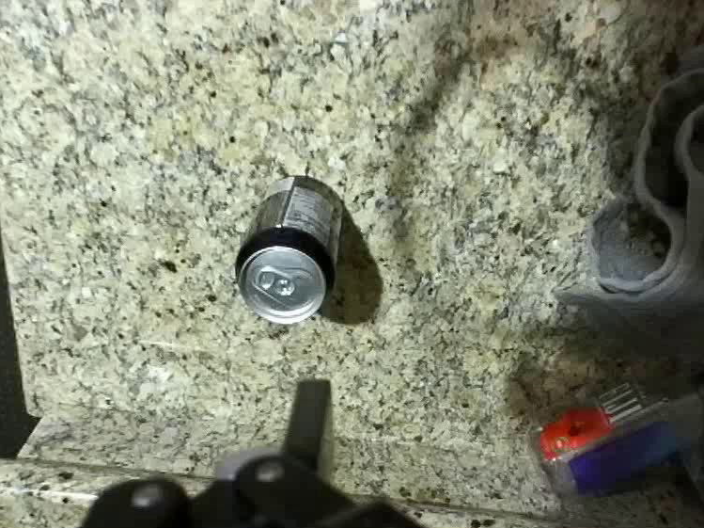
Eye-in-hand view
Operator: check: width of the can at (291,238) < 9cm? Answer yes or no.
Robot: yes
